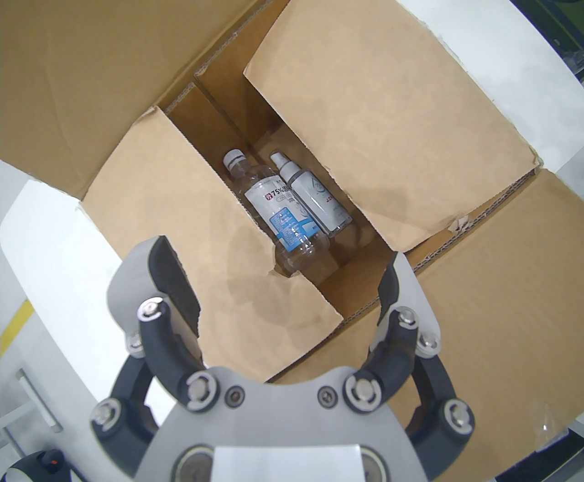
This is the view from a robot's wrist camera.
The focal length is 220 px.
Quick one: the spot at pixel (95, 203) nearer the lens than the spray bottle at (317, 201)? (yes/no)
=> Yes
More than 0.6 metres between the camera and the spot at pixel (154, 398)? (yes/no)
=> No
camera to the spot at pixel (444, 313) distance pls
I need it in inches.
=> 5.5 inches or so.
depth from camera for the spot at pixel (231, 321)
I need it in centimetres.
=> 17.6 centimetres or so.
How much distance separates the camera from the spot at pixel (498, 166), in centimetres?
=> It's roughly 15.0 centimetres from the lens.
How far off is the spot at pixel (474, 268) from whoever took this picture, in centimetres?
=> It's about 13.8 centimetres away.
